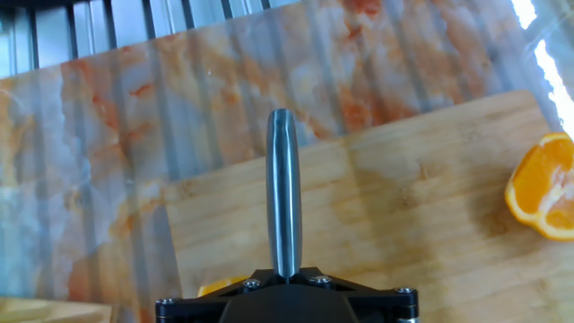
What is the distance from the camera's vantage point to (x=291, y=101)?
1.269ft

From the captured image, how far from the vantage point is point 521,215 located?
304 millimetres

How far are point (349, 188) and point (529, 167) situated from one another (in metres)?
0.136

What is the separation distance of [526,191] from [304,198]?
169mm

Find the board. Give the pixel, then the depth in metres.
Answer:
(404, 215), 0.334 metres

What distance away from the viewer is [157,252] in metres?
0.352

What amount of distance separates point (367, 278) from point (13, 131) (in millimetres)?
355

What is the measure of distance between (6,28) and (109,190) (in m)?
0.223

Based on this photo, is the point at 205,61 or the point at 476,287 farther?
the point at 205,61

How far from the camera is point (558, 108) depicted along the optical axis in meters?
0.374

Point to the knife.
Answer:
(284, 194)

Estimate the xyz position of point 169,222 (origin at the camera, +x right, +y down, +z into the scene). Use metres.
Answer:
(-0.101, 0.047, 0.341)

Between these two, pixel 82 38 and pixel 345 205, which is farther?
pixel 82 38

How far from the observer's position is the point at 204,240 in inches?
13.24

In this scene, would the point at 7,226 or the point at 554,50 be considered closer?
the point at 7,226

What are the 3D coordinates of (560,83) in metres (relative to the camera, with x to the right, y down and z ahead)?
(0.254, -0.078, 0.381)

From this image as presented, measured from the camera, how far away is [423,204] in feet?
1.103

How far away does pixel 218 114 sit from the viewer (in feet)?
1.268

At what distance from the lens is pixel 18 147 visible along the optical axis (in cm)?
38.5
